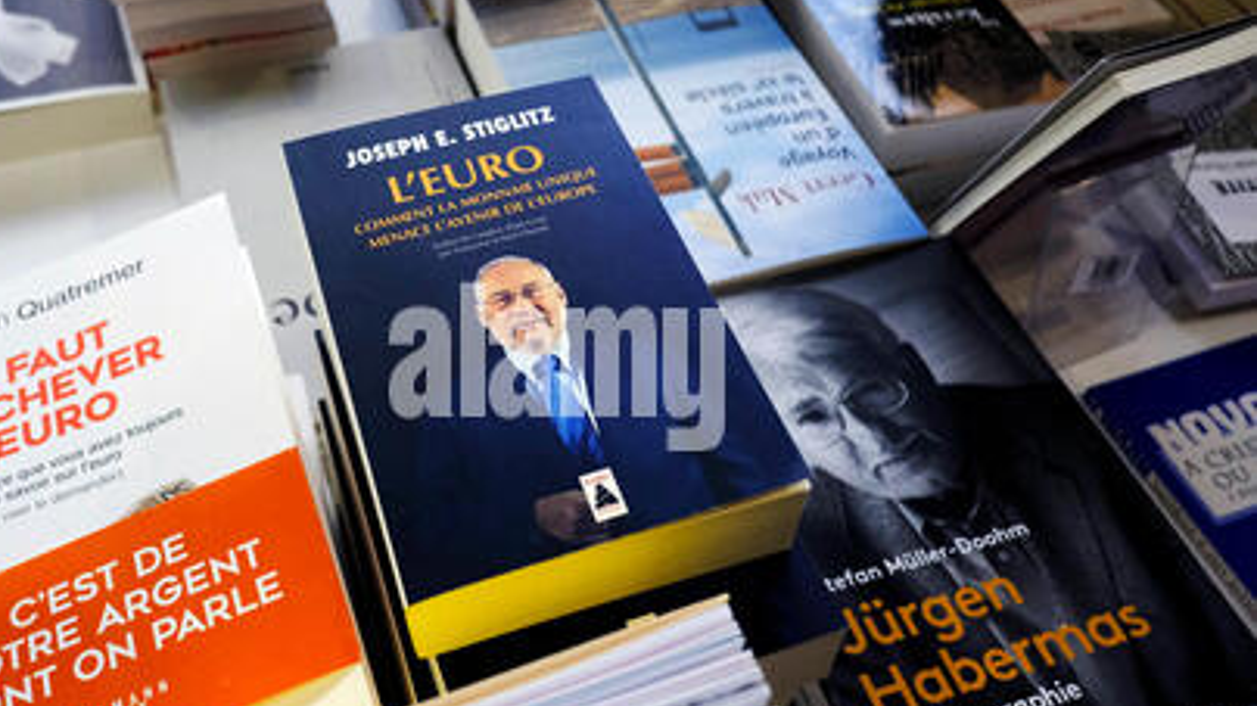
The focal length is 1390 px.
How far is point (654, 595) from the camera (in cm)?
40.8
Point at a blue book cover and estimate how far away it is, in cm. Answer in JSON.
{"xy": [536, 365], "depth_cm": 39.8}
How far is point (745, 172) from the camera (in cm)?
58.4
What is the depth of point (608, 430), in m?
0.39
